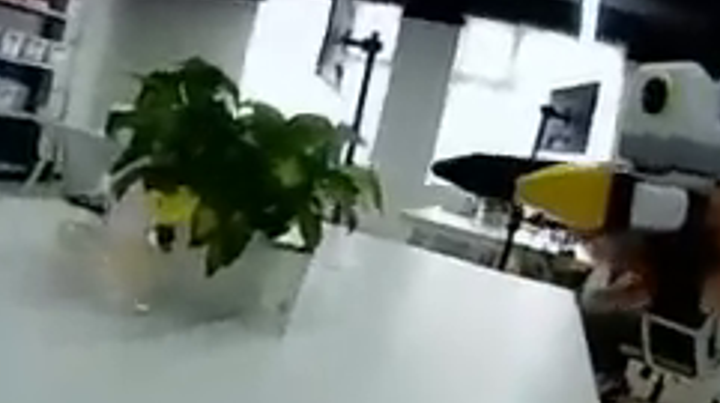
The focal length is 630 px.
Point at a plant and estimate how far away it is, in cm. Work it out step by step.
Position in the image: (237, 168)
Endpoints: (139, 96), (322, 236)
Size in the image = sqrt((322 - 139)^2 + (236 - 96)^2) = 230 px
True size ≈ 32.0 cm
Distance from the camera = focal length * true size / size in the image = 630 * 32.0 / 230 = 87.7 cm
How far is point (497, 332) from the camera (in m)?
1.086
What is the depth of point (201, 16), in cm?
609.1
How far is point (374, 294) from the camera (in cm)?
120.2
